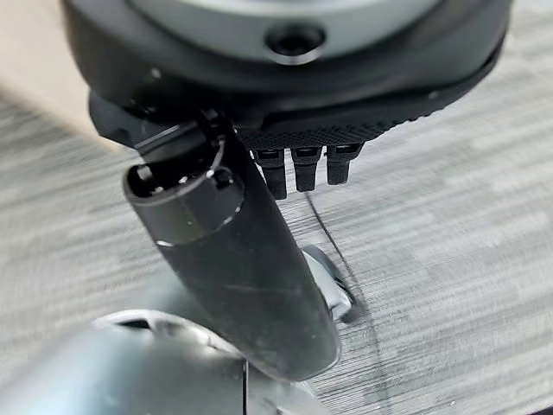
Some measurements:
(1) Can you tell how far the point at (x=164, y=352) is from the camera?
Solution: 16.3 cm
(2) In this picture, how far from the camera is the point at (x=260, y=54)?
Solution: 4.2 cm
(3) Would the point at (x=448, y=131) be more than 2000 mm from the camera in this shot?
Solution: no
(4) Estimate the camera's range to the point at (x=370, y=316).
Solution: 58.9 cm
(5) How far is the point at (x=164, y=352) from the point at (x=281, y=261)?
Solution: 13.4 cm
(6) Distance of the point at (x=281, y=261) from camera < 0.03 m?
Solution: no
